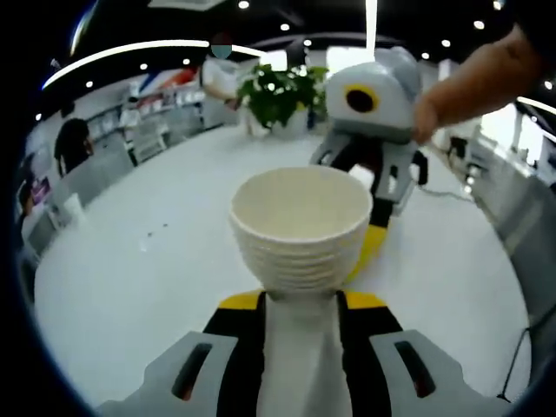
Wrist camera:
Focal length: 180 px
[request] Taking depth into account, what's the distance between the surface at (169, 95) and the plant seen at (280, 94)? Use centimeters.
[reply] 408.9
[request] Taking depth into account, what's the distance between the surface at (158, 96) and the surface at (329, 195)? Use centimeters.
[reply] 521.7
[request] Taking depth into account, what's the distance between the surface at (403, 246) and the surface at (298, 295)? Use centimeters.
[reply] 17.9
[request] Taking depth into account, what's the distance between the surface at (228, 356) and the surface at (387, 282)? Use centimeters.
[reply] 17.1
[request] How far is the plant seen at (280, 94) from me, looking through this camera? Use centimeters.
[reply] 49.9
